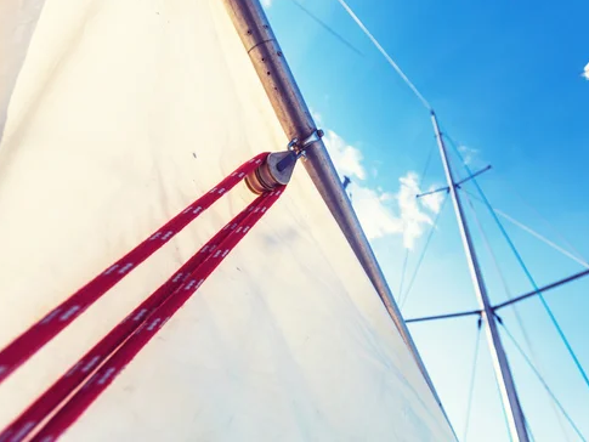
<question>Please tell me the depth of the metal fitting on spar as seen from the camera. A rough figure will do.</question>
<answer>approx. 68 cm</answer>
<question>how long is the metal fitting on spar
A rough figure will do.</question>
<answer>approx. 14 cm</answer>
